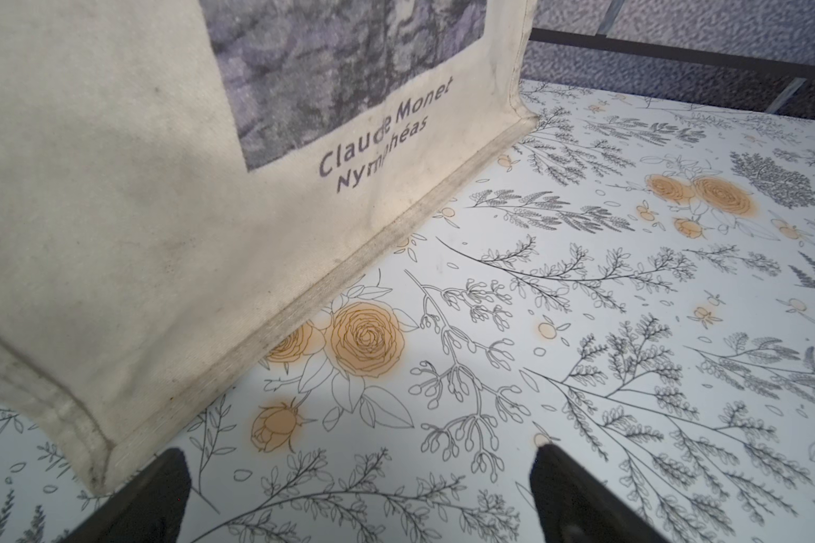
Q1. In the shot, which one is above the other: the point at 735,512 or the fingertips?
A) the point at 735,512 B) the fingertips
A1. B

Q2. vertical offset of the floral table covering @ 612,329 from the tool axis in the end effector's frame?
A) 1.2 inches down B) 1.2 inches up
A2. A

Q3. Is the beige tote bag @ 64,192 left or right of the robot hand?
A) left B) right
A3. A

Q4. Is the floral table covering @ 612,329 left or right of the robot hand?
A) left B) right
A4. B

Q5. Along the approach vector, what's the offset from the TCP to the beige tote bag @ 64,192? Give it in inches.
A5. 1.0 inches

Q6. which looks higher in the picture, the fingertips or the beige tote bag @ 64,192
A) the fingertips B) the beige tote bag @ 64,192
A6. B

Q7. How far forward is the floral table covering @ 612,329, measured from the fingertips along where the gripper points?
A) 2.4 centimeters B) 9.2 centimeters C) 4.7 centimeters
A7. B

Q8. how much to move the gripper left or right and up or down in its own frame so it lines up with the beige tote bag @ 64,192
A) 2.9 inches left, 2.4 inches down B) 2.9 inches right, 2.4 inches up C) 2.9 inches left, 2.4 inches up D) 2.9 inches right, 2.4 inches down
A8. C

